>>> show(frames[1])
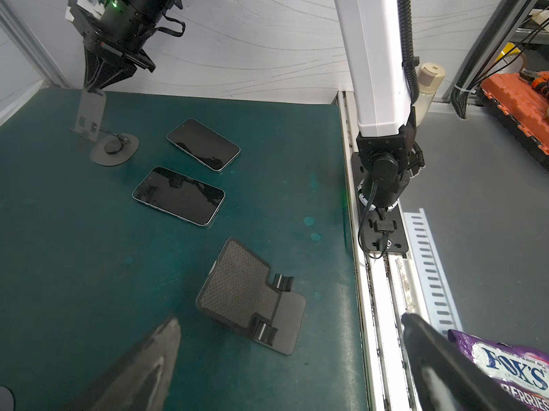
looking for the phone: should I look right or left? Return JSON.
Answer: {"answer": "left"}
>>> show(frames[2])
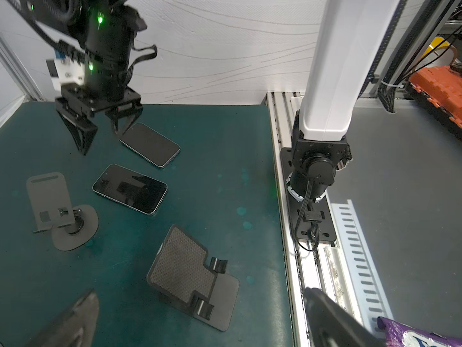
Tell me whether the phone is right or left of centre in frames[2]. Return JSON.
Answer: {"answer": "left"}
